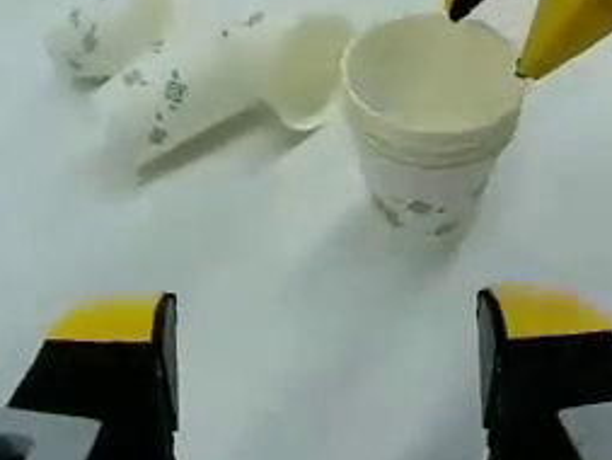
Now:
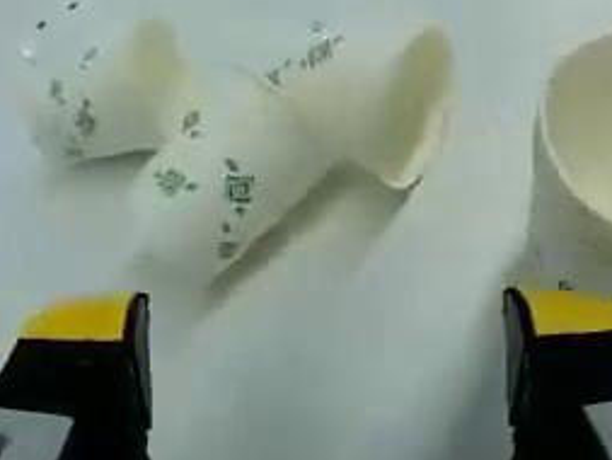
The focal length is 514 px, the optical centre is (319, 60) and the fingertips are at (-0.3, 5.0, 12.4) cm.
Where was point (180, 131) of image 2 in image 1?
[148, 49]
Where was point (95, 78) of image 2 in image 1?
[104, 12]
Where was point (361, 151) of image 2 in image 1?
[270, 94]
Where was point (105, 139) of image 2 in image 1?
[100, 58]
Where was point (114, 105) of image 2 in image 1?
[112, 33]
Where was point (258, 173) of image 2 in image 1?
[192, 87]
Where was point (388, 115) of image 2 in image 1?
[292, 67]
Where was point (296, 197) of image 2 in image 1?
[219, 117]
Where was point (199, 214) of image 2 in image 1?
[144, 107]
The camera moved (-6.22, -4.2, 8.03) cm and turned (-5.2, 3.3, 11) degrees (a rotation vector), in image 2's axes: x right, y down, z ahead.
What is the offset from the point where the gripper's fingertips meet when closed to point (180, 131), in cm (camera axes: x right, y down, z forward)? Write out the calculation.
In image 1: (148, 49)
Lens distortion: small
Without the rotation = (148, 49) rotated by (5.2, -3.3, -11) degrees = (111, 38)
Disparity in y = 38 - 131 = -93 px
Pixels from centre = 38 - 60 = -22 px
Depth = (focal length * move down - pixels from centre * move ahead) / disparity = (514 * (-4.2) - (-22) * 8.03) / (-93) = (-2158.8 - (-176.66)) / (-93) = -1982.14 / (-93) = 21.3 cm
Right of the camera ~ -6.0 cm
Down from the camera ~ 3.1 cm
From the fingertips = (right, down, depth) - fingertips = (-6.0, 3.1, 21.3) - (-0.3, 5.0, 12.4) = (-5.7, -1.9, 8.9) cm
Between the fingers? no
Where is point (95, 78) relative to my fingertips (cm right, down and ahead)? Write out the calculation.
In image 1: (104, 12)
Lens distortion: large, but it has little effect on this depth
Without the rotation = (104, 12) rotated by (5.2, -3.3, -11) degrees = (56, 9)
Disparity in y = 9 - 78 = -69 px
Pixels from centre = 9 - 60 = -51 px
Depth = (focal length * move down - pixels from centre * move ahead) / disparity = (514 * (-4.2) - (-51) * 8.03) / (-69) = (-2158.8 - (-409.53)) / (-69) = -1749.27 / (-69) = 25.4 cm
Right of the camera ~ -11.9 cm
Down from the camera ~ 1.0 cm
From the fingertips = (right, down, depth) - fingertips = (-11.9, 1.0, 25.4) - (-0.3, 5.0, 12.4) = (-11.6, -4.0, 13.0) cm
Between the fingers? no
